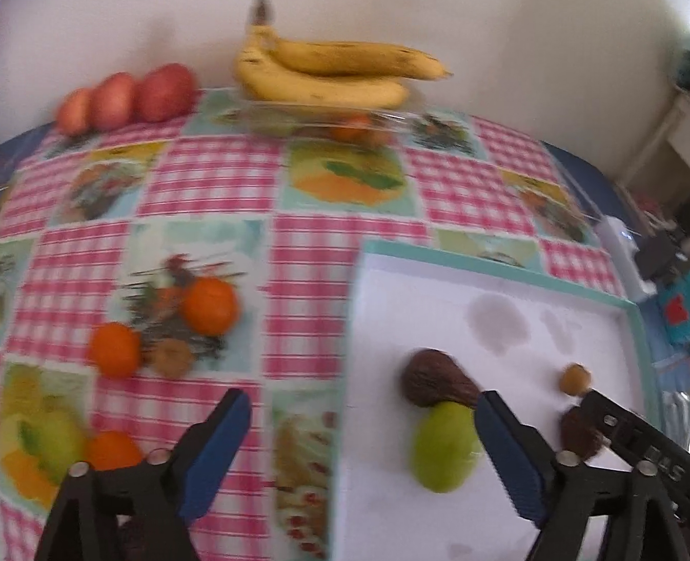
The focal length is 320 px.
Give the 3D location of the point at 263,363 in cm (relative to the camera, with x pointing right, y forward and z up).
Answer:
(-4.9, 17.9, -4.9)

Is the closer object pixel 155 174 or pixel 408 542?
pixel 408 542

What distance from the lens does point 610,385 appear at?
0.198 metres

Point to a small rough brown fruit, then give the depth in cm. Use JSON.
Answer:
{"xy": [173, 357], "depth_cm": 15.2}

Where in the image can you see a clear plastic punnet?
[324,120]

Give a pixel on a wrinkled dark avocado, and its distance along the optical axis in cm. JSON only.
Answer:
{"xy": [431, 384], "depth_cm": 15.6}

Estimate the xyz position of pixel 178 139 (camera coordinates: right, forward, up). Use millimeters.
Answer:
(-178, 279, 154)

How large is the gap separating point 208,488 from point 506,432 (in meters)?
0.089

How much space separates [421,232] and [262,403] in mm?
170

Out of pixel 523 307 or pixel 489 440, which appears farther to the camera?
pixel 523 307

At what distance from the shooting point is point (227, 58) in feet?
1.041

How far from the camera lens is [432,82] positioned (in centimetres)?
36.1

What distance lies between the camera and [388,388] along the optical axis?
0.584 feet

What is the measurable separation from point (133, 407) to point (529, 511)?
204 millimetres

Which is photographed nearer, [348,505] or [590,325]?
[348,505]

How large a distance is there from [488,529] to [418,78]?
1.286 feet

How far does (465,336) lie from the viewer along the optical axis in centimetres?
20.3

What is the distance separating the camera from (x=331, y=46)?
0.242 m

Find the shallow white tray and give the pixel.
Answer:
[634, 323]

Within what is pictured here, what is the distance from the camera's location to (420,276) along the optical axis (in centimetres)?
22.0

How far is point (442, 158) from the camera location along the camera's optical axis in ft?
1.039

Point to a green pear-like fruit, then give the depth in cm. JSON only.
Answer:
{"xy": [442, 448], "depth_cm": 13.2}
